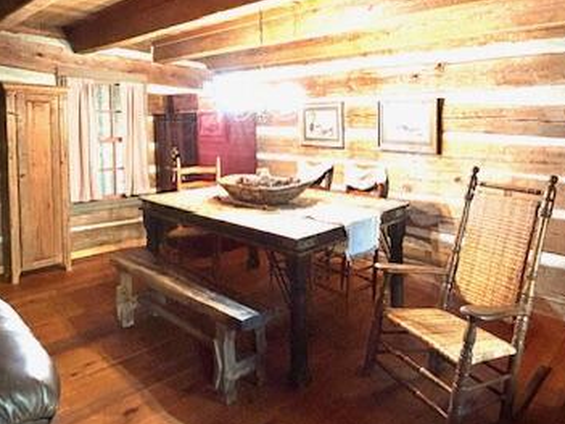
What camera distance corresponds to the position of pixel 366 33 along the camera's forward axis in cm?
346

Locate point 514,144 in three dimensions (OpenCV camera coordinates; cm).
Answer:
(190, -54, 297)

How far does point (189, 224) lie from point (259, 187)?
1.87 feet

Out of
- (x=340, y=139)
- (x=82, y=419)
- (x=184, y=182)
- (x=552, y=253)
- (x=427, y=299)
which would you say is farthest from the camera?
(x=184, y=182)

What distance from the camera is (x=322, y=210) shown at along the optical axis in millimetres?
2961

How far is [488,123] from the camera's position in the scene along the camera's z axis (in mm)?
3091

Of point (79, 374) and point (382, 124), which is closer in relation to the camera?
point (79, 374)

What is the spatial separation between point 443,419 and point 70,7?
399cm

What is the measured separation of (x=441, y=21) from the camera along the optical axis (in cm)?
284

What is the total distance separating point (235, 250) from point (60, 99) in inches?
89.9

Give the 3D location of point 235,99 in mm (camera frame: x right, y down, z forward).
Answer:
(-331, -881, 3111)

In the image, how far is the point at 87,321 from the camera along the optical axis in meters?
3.47

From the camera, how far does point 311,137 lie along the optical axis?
4.62m

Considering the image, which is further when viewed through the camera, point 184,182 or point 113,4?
point 184,182

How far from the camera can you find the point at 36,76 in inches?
169

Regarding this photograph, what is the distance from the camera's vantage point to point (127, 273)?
3243 mm

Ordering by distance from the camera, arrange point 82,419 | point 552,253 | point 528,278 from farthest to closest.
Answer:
1. point 552,253
2. point 82,419
3. point 528,278

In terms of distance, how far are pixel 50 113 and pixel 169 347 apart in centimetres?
261

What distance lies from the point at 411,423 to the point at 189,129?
4194 mm

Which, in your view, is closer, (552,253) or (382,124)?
(552,253)

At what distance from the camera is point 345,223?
2.56m

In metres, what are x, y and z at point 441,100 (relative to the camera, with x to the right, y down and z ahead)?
(1.45, -1.01, 3.35)

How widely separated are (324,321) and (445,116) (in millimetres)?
2010
